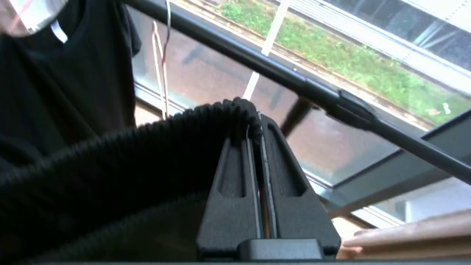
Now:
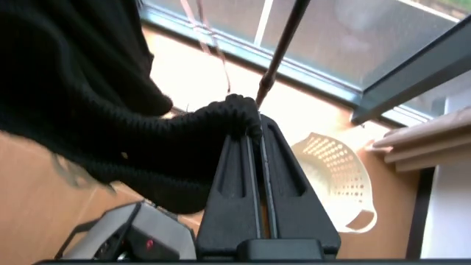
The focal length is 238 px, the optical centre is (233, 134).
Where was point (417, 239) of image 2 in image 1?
out of view
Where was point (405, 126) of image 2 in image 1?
[375, 228]
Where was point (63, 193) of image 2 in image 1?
out of view
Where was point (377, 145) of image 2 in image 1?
[347, 244]
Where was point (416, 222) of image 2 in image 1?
out of view
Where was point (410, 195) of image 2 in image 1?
out of view
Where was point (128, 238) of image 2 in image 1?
out of view
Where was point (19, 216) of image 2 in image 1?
out of view
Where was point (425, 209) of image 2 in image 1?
out of view
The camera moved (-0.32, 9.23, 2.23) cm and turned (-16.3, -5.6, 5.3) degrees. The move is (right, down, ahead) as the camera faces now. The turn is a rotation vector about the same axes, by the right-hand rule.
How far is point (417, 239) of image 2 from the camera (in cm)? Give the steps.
Same point in image 1: out of view, so can't triangulate
Depth ≈ 123.6 cm
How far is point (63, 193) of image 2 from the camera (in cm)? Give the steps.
Same point in image 1: out of view, so can't triangulate
Depth ≈ 120.6 cm
